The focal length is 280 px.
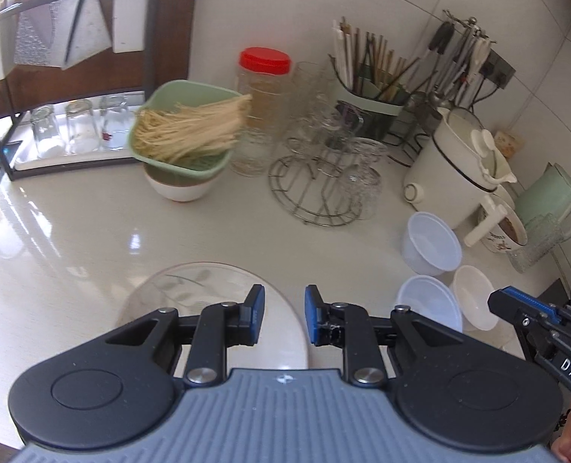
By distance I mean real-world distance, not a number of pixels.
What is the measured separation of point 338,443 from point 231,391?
26mm

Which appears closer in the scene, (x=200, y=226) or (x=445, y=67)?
(x=200, y=226)

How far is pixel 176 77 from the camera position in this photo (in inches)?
15.11

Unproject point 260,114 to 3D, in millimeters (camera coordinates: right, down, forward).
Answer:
(-38, -180, 407)

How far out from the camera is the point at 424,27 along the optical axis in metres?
0.44

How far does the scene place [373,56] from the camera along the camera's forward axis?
0.42 meters

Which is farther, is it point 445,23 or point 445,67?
point 445,67

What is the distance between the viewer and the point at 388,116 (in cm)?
52.0

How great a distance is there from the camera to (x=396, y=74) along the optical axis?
41.0cm

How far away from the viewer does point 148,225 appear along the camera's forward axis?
1.140 ft

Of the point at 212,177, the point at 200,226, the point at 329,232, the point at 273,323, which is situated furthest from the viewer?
the point at 329,232

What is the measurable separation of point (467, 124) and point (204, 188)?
0.48m

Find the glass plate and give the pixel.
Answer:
(196,287)

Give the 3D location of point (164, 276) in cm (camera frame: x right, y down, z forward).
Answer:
(-12.3, 4.6, 26.5)

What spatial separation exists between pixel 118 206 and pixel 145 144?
0.11m

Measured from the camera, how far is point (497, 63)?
0.52m

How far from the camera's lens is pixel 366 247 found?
42.6cm

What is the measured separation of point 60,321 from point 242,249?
0.26 metres
